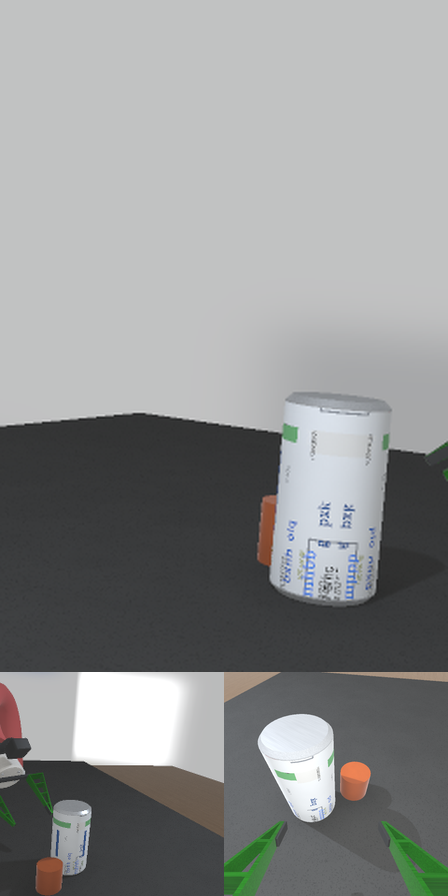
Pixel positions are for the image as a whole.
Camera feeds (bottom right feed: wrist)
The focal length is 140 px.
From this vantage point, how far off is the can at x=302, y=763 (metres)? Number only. 0.111
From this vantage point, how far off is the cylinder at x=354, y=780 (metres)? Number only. 0.192
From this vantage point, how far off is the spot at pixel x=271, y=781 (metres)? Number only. 0.247
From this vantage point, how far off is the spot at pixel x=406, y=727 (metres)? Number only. 0.343
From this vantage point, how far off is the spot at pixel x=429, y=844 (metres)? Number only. 0.182
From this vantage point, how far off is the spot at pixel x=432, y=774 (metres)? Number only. 0.252
